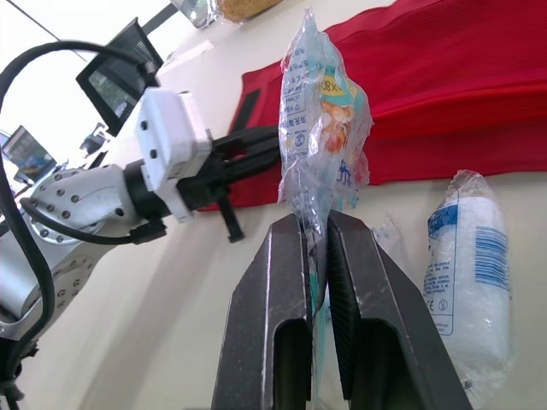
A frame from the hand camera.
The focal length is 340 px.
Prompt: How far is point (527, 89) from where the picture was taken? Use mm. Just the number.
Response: 168

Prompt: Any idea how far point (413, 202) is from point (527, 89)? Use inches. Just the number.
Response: 3.1

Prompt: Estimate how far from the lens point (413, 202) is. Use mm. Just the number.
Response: 192

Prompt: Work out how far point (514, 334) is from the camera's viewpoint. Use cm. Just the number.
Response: 13.5

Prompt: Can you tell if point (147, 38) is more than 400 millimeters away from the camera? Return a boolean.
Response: True

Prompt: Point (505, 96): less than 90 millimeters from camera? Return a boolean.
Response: False

